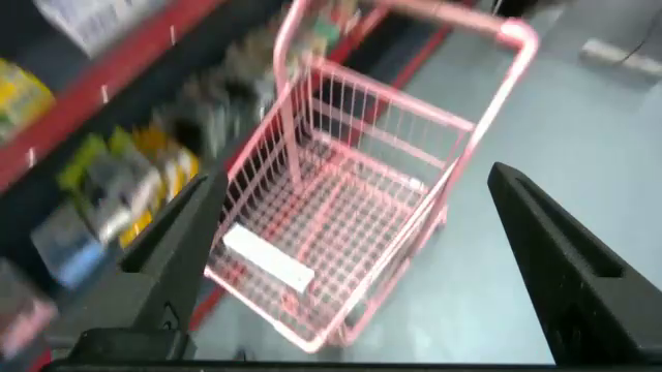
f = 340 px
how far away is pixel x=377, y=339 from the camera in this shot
1.24 m from the camera.
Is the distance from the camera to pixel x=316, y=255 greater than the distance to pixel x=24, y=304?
Yes.
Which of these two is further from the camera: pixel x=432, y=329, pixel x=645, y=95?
Pixel x=645, y=95, by depth.
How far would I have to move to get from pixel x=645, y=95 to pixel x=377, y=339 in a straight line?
~1.49 m
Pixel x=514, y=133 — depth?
Around 1.45 m.
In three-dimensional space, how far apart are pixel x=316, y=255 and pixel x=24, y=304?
The distance is about 0.84 m.
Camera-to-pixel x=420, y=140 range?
Pixel x=420, y=140 sits about 1.51 m away.
